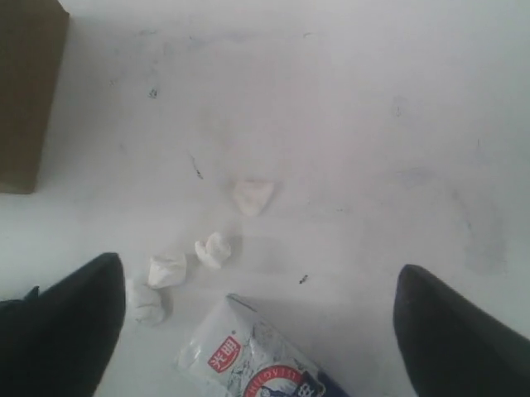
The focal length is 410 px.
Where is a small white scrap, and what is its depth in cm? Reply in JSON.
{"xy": [251, 194], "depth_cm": 27.3}
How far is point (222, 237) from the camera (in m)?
0.262
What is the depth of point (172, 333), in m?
0.249
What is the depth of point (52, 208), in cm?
26.8
